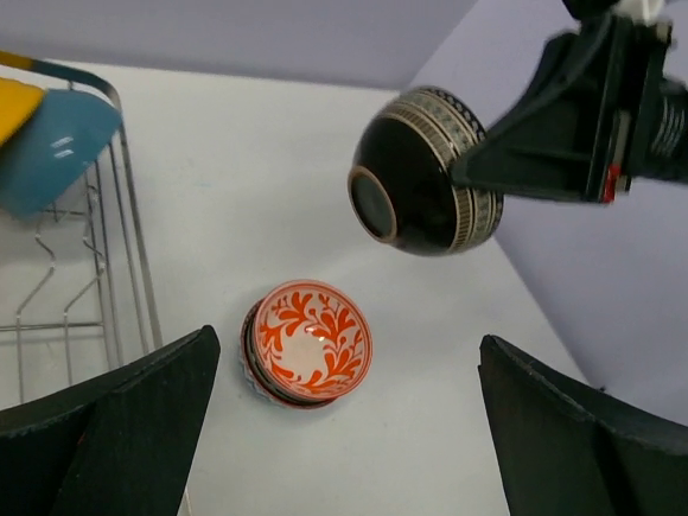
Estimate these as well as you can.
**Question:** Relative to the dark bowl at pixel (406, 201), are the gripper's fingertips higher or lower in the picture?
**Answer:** lower

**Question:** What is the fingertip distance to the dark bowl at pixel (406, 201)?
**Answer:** 14.1 cm

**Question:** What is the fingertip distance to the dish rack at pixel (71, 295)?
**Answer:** 35.3 cm

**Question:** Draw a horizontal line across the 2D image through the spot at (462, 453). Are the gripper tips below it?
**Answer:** no

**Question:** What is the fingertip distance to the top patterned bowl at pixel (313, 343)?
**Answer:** 32.6 cm

